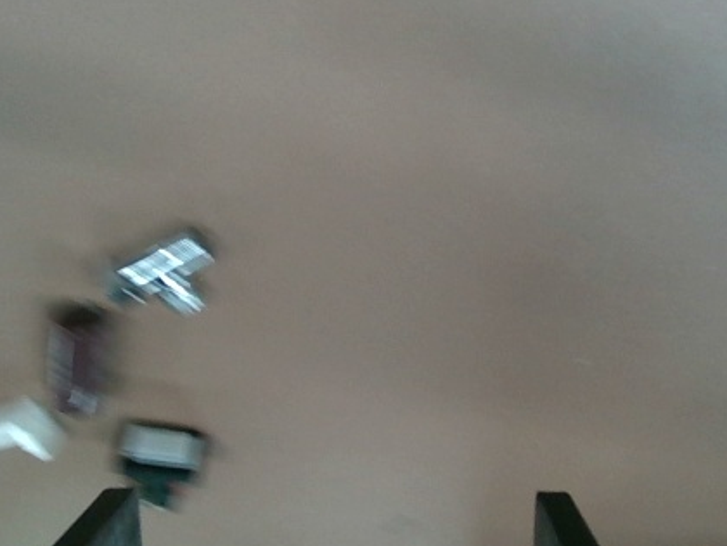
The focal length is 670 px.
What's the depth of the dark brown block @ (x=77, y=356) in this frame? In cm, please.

37.2 cm

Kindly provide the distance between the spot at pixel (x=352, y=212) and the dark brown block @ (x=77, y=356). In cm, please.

17.1 cm

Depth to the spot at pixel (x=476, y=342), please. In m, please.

0.418 m

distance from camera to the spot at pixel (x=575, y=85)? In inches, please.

13.5 in

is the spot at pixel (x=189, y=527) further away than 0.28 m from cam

Yep

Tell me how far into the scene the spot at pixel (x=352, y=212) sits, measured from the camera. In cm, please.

36.9 cm

